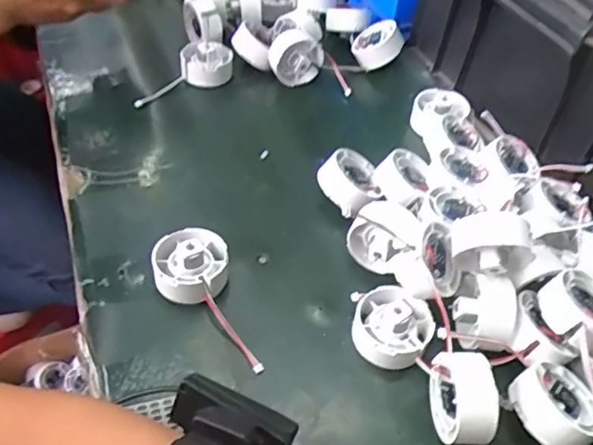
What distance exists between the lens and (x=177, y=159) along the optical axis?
52.0cm

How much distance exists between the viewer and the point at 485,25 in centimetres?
53.5

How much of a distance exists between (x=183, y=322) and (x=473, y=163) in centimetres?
28.1

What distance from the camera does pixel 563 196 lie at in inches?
18.88

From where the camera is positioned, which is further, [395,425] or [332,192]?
[332,192]

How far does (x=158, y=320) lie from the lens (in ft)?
1.312

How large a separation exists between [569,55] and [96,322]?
414mm

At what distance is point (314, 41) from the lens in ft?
1.938

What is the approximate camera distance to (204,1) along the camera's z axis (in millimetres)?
663

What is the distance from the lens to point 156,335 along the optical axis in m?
0.395

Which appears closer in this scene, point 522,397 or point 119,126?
point 522,397

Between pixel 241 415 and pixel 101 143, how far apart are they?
33.0cm

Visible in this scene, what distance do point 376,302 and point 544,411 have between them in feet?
0.425

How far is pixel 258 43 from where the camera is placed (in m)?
0.611

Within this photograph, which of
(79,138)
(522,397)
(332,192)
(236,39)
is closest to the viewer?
(522,397)

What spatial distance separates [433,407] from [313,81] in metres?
0.384

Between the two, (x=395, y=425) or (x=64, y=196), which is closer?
(x=395, y=425)

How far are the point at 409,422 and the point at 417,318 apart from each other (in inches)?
2.90

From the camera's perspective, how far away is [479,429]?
32.5cm

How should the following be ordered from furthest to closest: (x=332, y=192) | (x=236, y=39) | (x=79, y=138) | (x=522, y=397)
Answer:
(x=236, y=39) → (x=79, y=138) → (x=332, y=192) → (x=522, y=397)

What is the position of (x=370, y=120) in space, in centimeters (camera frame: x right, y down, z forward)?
(8.2, -11.2, 61.2)

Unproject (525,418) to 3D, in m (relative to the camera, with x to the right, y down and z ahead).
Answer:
(0.143, 0.122, 0.345)

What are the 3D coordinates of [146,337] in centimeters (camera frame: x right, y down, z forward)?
(-10.6, 8.1, 39.3)
